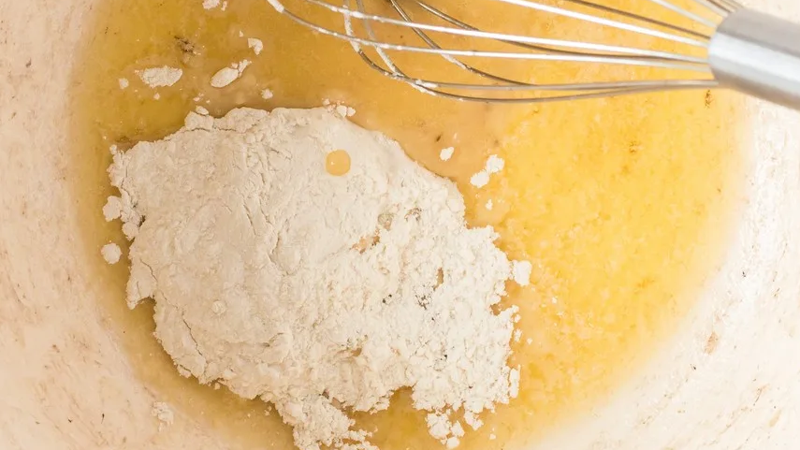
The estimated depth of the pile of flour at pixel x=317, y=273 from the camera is 48.0cm.
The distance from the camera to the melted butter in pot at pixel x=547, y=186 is 48.7cm.
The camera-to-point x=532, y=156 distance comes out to 48.9cm.
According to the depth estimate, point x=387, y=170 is 48.1cm from the camera.
